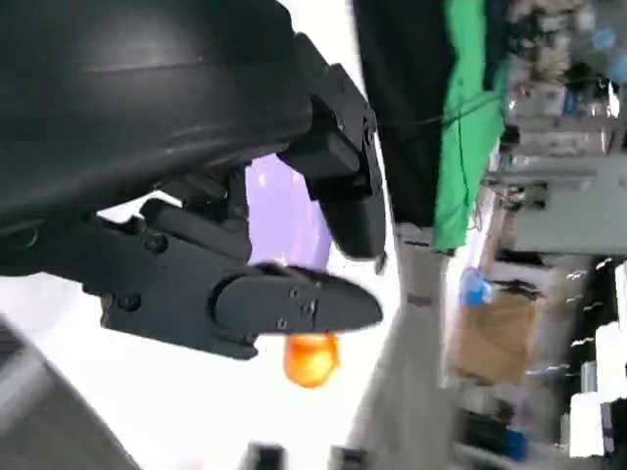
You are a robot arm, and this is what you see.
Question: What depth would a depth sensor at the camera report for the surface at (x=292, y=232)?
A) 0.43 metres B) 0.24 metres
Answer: A)

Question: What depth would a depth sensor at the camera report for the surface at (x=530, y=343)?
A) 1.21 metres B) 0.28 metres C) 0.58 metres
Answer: A)

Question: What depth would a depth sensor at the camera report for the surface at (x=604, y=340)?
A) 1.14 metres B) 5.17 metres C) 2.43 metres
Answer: B)

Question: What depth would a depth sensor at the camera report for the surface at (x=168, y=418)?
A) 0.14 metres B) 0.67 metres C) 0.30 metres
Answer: C)

